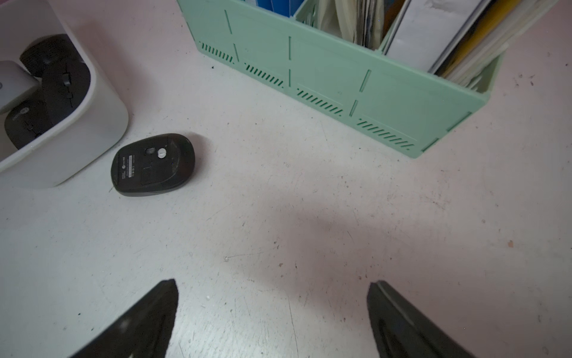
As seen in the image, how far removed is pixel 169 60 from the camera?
0.302m

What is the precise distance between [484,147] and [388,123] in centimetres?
11.9

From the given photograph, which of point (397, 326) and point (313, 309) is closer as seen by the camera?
point (397, 326)

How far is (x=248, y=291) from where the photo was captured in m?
0.193

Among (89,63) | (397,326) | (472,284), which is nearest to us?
(397,326)

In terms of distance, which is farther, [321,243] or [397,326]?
[321,243]

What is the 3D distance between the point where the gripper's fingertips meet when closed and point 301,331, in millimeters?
116

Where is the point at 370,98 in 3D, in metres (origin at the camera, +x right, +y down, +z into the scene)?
(0.091, -0.073, 0.194)

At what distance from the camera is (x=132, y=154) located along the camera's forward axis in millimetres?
219

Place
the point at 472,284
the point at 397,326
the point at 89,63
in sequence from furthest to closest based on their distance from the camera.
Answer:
the point at 89,63
the point at 472,284
the point at 397,326

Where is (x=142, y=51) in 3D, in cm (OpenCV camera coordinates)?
(-20.9, -18.5, 31.3)

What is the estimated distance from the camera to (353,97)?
205 millimetres

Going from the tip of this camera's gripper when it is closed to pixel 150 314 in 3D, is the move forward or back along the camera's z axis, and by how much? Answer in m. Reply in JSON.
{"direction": "back", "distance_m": 0.019}

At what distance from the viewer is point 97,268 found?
0.211m

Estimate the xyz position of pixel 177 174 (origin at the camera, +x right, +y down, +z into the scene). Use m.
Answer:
(-0.102, -0.004, 0.207)

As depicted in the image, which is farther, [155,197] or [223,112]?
[223,112]

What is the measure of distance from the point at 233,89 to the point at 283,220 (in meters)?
0.181

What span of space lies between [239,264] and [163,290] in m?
0.122

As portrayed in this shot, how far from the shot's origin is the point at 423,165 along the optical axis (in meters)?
0.220

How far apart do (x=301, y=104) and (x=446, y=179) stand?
0.589 feet

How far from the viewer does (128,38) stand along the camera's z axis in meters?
0.326

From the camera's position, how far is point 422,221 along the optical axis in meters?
0.201

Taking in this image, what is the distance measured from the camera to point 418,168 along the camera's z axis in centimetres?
21.9

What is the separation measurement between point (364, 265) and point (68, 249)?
0.314 metres

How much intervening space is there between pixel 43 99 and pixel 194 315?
12.46 inches

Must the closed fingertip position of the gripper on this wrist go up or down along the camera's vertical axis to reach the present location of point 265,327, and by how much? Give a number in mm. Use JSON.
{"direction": "down", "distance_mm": 75}

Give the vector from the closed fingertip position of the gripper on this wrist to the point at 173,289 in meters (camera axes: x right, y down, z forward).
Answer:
(-0.048, -0.003, -0.003)
